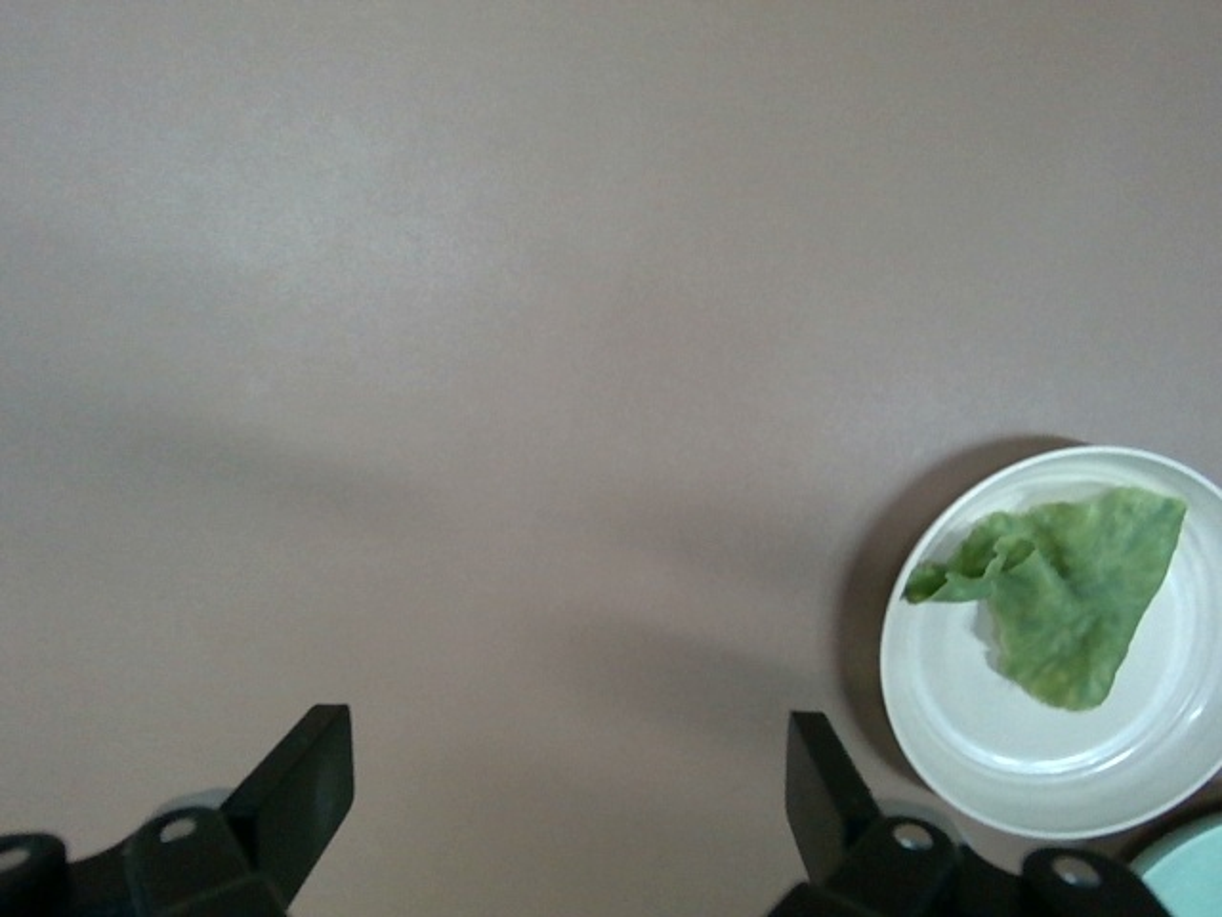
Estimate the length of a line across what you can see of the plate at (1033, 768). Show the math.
Actual size: about 19.5 cm
Edges: (1051, 453), (1051, 837)
Apparent size = 837 - 453 = 384 px
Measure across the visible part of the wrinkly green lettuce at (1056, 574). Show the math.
Actual size: about 9.2 cm
Edges: (972, 533), (1140, 615)
Apparent size = sqrt((1140 - 972)^2 + (615 - 533)^2) = 187 px
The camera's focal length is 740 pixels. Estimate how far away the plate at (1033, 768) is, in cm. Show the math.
Depth = focal length * actual size / apparent size = 740 * 19.5 / 384 = 37.6 cm
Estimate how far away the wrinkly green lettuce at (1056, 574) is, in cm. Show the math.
Depth = focal length * actual size / apparent size = 740 * 9.2 / 187 = 36.4 cm
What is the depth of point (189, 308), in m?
0.34
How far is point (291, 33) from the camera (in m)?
0.33
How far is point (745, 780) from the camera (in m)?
0.39
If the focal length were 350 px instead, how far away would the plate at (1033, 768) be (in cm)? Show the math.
Depth = focal length * actual size / apparent size = 350 * 19.5 / 384 = 17.8 cm
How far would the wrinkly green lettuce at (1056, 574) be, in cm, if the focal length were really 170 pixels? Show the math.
Depth = focal length * actual size / apparent size = 170 * 9.2 / 187 = 8.4 cm
